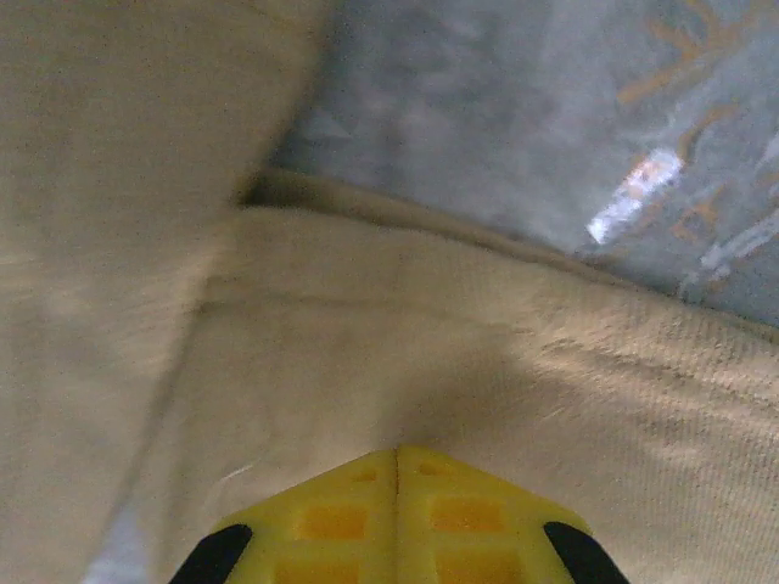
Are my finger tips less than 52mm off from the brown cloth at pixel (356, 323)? yes
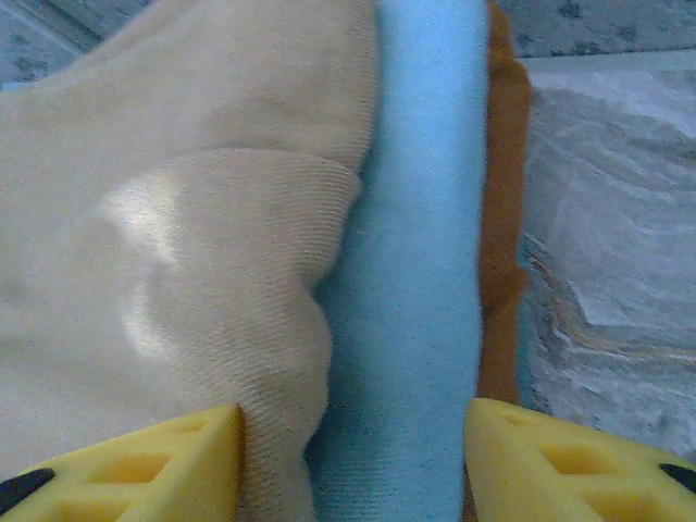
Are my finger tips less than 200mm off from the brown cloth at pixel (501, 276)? yes
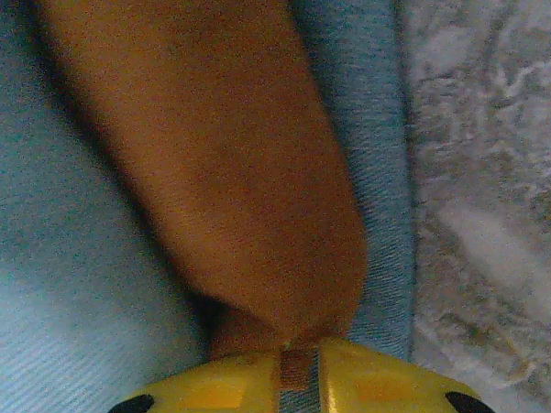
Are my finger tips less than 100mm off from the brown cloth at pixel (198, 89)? yes
